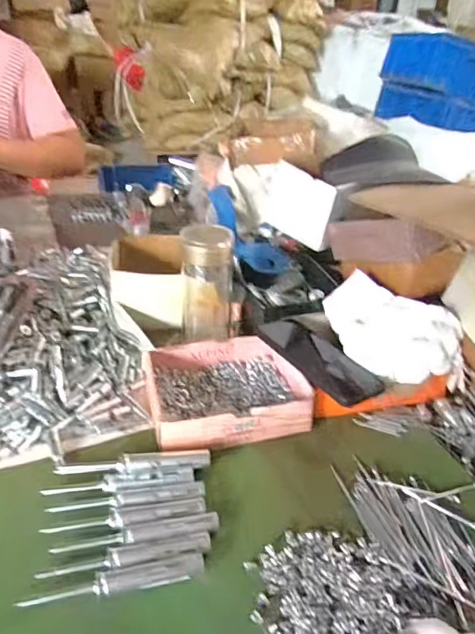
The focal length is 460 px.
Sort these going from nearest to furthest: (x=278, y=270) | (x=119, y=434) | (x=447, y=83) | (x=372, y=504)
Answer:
(x=372, y=504) < (x=119, y=434) < (x=278, y=270) < (x=447, y=83)

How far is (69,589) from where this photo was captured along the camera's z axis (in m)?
0.373

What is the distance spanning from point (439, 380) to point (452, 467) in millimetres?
112

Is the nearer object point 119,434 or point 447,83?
point 119,434

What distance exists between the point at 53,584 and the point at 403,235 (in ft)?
1.699

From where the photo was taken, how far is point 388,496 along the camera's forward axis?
1.541 feet

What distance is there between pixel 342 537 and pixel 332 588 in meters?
0.050

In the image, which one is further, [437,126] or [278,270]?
[437,126]

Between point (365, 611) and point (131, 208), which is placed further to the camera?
point (131, 208)

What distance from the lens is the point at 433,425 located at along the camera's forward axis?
1.848 ft

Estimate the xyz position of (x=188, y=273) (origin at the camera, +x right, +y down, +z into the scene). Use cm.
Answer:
(-6.1, -5.4, 57.7)

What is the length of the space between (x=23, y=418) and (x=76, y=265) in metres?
0.280

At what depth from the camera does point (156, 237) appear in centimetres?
75.5

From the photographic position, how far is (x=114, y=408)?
21.49 inches

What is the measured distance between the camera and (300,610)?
0.375 metres

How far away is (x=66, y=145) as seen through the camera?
1.104m

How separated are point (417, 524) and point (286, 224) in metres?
0.470

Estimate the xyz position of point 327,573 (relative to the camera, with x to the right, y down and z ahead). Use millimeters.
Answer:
(77, 221, 401)

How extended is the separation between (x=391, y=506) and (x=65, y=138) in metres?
1.049

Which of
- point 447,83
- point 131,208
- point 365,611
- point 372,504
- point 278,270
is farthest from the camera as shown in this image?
point 447,83

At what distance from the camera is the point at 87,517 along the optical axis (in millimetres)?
429

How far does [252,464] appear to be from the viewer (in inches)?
19.63

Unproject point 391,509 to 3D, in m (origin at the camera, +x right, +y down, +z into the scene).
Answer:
(0.151, 0.189, 0.456)
